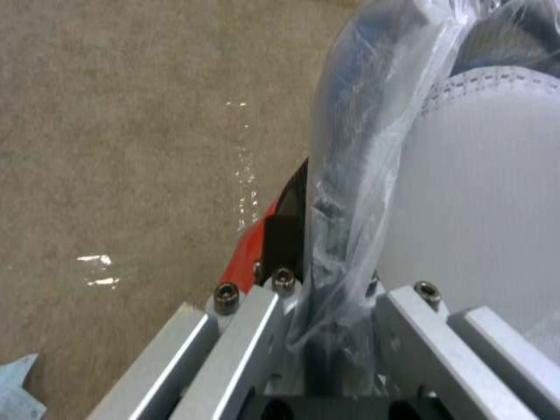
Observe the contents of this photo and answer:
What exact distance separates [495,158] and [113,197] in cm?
49.3

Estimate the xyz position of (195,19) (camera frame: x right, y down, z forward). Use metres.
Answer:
(-0.205, -0.344, 0.684)

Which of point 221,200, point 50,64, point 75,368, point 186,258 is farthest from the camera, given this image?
point 50,64

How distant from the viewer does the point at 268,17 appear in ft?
2.448

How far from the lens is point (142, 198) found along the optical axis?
0.469 metres

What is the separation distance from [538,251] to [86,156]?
0.576m

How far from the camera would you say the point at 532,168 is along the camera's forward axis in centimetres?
15.5

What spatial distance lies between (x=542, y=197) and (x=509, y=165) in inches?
0.85

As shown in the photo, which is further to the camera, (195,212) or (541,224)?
(195,212)

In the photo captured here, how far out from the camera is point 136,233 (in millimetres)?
444

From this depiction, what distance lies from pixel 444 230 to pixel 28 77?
27.09 inches

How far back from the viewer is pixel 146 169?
0.494 meters

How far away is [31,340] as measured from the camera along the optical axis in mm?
360

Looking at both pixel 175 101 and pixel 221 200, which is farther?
pixel 175 101

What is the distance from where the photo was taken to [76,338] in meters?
0.371

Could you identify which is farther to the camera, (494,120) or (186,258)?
(186,258)

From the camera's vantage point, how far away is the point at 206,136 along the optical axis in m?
0.548

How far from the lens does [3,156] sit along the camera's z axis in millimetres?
450

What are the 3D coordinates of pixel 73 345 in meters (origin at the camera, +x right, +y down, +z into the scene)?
(-0.269, 0.132, 0.367)

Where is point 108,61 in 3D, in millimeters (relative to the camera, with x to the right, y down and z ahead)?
(-349, -226, 574)

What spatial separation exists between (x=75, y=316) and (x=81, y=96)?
0.317 meters

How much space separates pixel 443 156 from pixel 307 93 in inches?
20.88

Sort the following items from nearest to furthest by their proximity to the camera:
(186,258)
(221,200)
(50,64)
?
(186,258) → (221,200) → (50,64)
